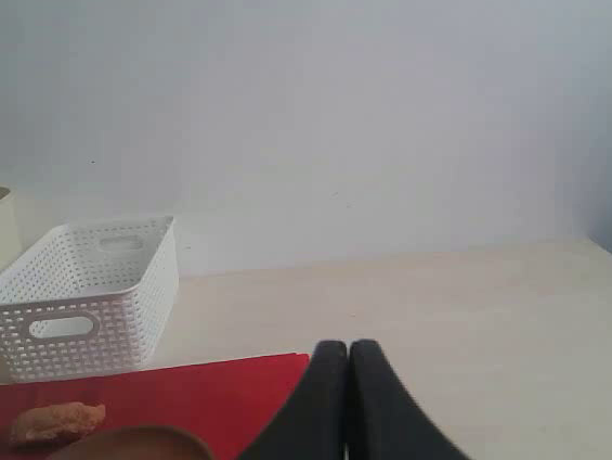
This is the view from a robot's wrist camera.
The red cloth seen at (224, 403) is positioned to the gripper's left.
Looking down the gripper's axis, the fingertips are behind the red cloth by 268 millimeters.
The side offset from the fingertips to the white basket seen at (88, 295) works out to 223 millimeters to the left.
Moving straight along its axis, the tool tip reaches the level of the white basket after 326 millimeters.
